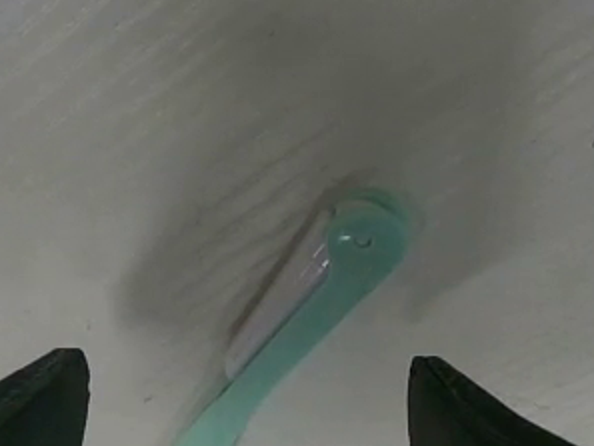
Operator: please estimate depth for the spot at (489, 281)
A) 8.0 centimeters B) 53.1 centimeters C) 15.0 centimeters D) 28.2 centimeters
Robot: C)
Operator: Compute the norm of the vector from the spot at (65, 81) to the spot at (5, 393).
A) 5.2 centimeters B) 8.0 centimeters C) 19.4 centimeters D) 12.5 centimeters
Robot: A)
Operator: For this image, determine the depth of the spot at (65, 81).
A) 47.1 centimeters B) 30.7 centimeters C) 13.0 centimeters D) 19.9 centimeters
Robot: C)
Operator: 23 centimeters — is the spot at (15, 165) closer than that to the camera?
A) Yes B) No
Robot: A)
